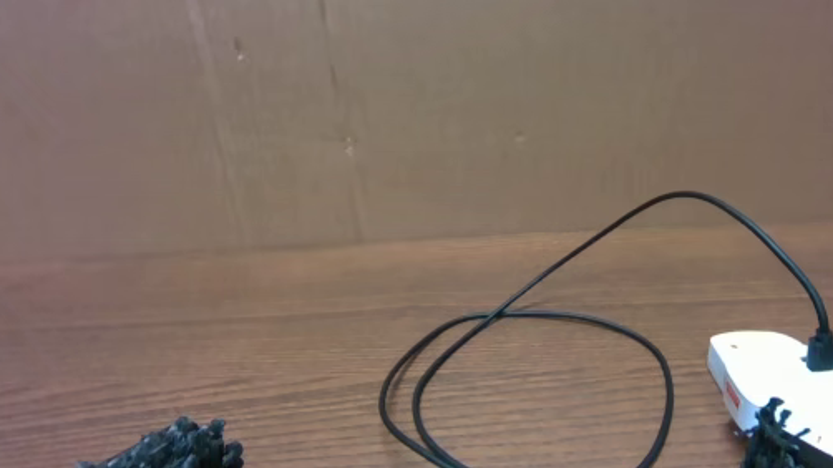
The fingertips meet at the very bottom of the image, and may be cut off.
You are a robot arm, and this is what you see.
**distance camera the connector**
0.290 m

**Please report the left/right offset of the connector from the gripper.**
Right: 0.183 m

